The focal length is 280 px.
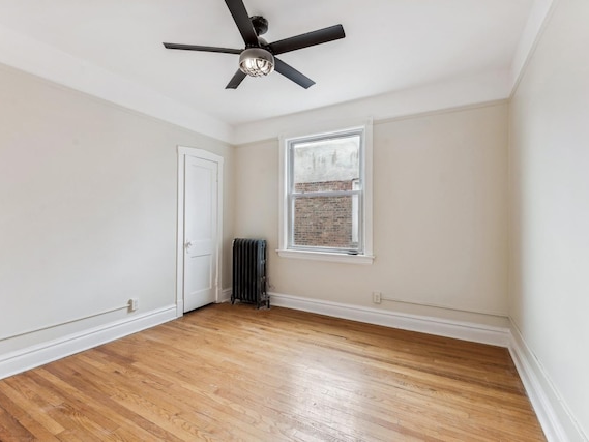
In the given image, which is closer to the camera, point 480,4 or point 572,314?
point 572,314

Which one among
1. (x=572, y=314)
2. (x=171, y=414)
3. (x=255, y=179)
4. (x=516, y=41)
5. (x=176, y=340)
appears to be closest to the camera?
(x=572, y=314)

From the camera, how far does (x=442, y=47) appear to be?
2482mm

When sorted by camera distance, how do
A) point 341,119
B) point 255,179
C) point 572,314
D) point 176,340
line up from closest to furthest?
point 572,314, point 176,340, point 341,119, point 255,179

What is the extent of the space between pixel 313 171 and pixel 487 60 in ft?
7.11

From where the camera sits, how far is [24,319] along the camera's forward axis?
89.8 inches

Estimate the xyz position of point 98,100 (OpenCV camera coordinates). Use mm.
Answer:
(-1951, -1198, 2789)

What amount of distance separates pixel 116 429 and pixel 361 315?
2649mm

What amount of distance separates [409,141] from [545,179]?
1.57m

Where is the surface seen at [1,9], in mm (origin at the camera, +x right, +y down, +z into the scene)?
(-2101, -1515, 1990)

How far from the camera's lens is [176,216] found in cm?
360

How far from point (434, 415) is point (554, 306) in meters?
0.98

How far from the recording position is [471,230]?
300cm

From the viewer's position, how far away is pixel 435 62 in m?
2.72

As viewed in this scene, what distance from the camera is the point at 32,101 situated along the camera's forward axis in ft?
7.66

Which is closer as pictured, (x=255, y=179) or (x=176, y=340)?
(x=176, y=340)

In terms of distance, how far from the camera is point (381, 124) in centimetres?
343

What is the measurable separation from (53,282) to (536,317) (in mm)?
3847

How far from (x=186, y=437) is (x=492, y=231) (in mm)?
3124

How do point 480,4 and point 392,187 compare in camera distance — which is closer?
point 480,4

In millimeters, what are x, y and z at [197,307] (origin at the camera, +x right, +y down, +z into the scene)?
(-1350, 1202, 3912)

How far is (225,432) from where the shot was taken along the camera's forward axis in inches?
64.5

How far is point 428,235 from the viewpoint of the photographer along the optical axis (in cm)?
319
